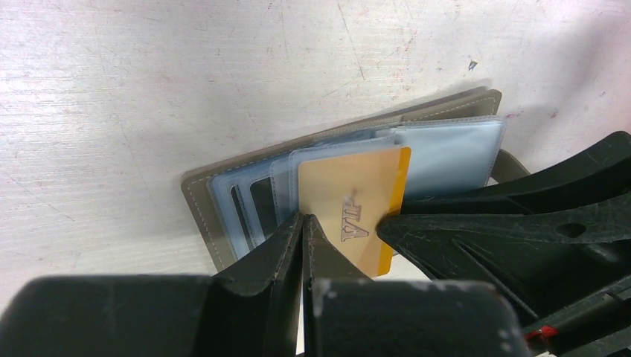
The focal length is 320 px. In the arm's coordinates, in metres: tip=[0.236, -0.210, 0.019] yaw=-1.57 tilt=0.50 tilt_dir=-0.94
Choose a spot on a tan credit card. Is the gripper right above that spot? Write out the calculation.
Tan credit card: pixel (351, 185)
Going straight down, the gripper lands at: (292, 202)
Error right in the picture ~ 0.026 m
Error up in the picture ~ 0.011 m
Picture right, in the arm's axes = (cos(yaw), sin(yaw)) = (cos(-1.57), sin(-1.57)) = (0.001, -1.000)
Picture up, in the arm's axes = (-sin(yaw), cos(yaw)) = (1.000, 0.001)
Move = error right * picture right + error up * picture up = 0.026 * (0.001, -1.000) + 0.011 * (1.000, 0.001) = (0.011, -0.026) m
New position = tip + move = (0.236, -0.210) + (0.011, -0.026) = (0.247, -0.236) m
Length of the move = sqrt(0.011**2 + (-0.026)**2) = 0.028 m
Lined up (within 0.02 m)? 0.028 >= 0.02, so no
